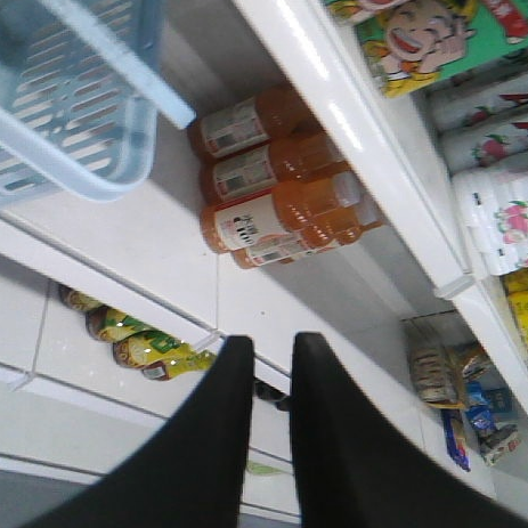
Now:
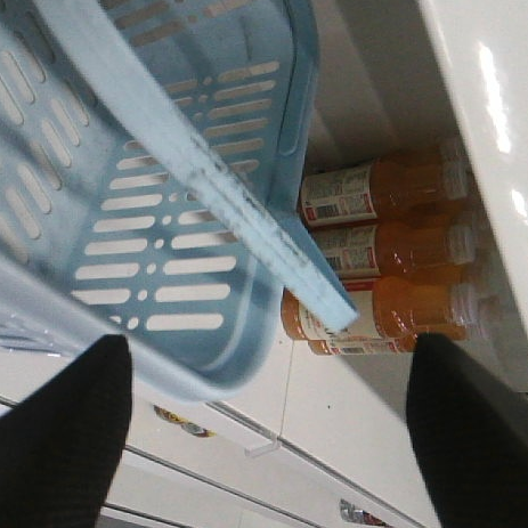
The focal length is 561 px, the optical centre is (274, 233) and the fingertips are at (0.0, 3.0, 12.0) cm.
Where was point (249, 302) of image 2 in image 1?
[130, 146]
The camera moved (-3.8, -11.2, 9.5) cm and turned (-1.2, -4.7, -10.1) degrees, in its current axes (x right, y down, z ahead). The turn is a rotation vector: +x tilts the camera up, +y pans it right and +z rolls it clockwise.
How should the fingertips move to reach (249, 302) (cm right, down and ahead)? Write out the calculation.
Match in image 1: (130, 146)
Lens distortion: small
Without the rotation = (130, 146) rotated by (1.2, 4.7, 10.1) degrees = (196, 116)
Disparity in y = 116 − 302 = -186 px
Pixels from centre = 116 − 233 = -117 px
Depth = (focal length × move down − pixels from centre × move ahead) / disparity = (561 × (-11.2) − (-117) × 9.5) / (-186) = (-6283.2 − (-1111.5)) / (-186) = -5171.7 / (-186) = 27.8 cm
Right of the camera = (x − centre x) × depth / focal length = (249 − 274) × 27.8 / 561 = -1.2 cm
Down from the camera = (y − centre y) × depth / focal length = (302 − 233) × 27.8 / 561 = 3.4 cm
Offset = (right, down, depth) − fingertips = (-1.2, 3.4, 27.8) − (0.0, 3.0, 12.0) = (-1.2, 0.4, 15.8) cm
Between the fingers? no
